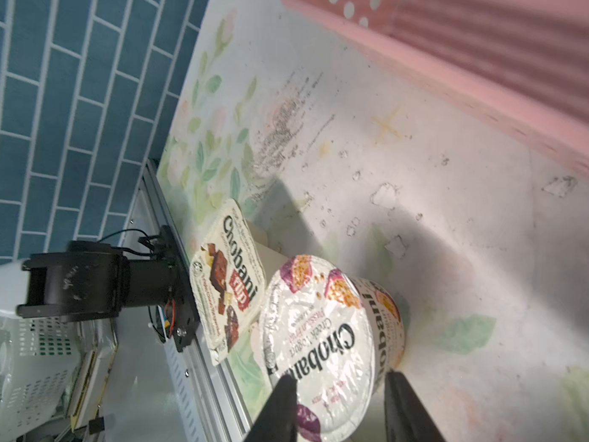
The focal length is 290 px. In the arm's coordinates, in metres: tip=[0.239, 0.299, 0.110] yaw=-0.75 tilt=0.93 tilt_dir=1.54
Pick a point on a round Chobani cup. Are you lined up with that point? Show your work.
Round Chobani cup: pixel (331, 323)
Spot straight below the gripper: (445, 341)
Error right in the picture ≈ -0.038 m
Error up in the picture ≈ 0.011 m
Picture right, in the arm's axes = (cos(yaw), sin(yaw)) = (cos(-0.75), sin(-0.75)) = (0.732, -0.682)
Picture up, in the arm's axes = (-sin(yaw), cos(yaw)) = (0.682, 0.732)
Move = error right · picture right + error up · picture up = -0.038 · (0.732, -0.682) + 0.011 · (0.682, 0.732) = (-0.020, 0.034) m
New position = tip + move = (0.239, 0.299) + (-0.020, 0.034) = (0.219, 0.333) m
Length of the move = √((-0.020)² + 0.034²) = 0.039 m
Lined up (within 0.02 m)? 0.039 ≥ 0.02, so no
